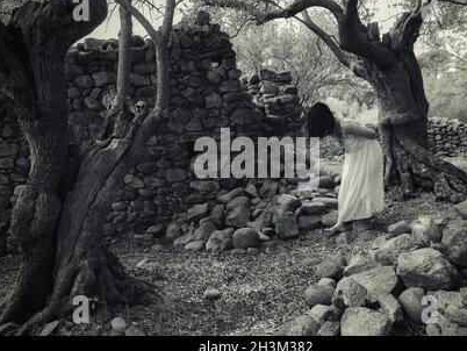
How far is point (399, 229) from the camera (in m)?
4.422
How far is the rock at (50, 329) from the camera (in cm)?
325.2
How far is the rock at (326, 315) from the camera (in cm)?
333.6
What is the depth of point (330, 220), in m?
5.654
